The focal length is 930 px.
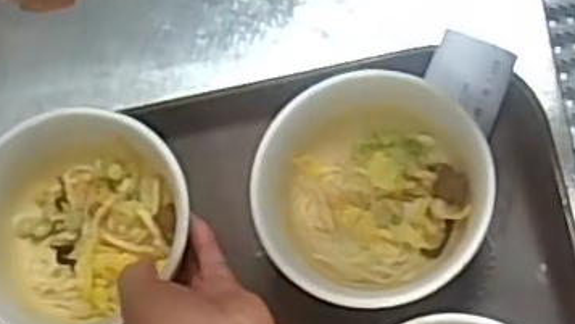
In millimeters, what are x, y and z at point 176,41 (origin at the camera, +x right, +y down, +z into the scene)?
(-74, -81, 641)

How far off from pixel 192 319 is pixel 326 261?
0.373 ft

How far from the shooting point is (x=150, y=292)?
18.49 inches

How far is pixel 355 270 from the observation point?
536 mm

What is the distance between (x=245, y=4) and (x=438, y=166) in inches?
7.51

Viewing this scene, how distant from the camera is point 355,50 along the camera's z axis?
64.2 cm

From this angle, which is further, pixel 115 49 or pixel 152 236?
pixel 115 49

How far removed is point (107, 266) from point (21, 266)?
0.055 m

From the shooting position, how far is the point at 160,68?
637mm

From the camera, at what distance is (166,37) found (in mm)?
643

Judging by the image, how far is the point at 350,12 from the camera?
64.5cm

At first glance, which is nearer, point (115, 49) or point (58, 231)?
point (58, 231)

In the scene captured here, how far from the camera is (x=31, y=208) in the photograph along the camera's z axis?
0.570m

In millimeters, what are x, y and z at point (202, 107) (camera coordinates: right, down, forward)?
(-53, -34, 598)

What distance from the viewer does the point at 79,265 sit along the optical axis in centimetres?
55.2

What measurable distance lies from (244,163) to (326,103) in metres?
0.109

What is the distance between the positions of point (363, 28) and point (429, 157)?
0.138m

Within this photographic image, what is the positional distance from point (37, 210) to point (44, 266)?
3.4 centimetres

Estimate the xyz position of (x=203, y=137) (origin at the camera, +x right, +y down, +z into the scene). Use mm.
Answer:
(-53, -15, 605)

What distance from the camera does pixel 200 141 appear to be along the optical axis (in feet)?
1.987

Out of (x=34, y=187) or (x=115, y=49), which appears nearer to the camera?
(x=34, y=187)
